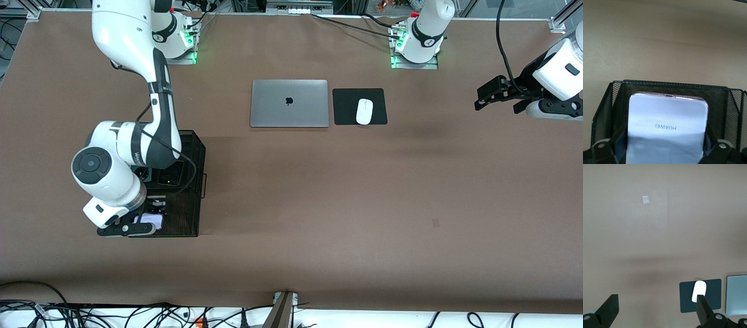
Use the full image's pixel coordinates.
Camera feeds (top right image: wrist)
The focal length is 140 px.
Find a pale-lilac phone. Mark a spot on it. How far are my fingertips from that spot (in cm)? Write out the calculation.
Where the fingertips would meet: at (667, 128), depth ≈ 16.4 cm
Pale-lilac phone: at (667, 129), depth ≈ 13.1 cm
Forward = object depth − fingertip depth = 13.1 − 16.4 = -3.3 cm
Right of the fingertips ≈ 0.2 cm
Down from the fingertips ≈ -1.1 cm
Straight-line distance = √(forward² + right² + down²) = √((-3.3)² + 0.2² + (-1.1)²) = 3.5 cm
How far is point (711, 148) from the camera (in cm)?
11.4
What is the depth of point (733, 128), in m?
0.29
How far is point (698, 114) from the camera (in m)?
0.13
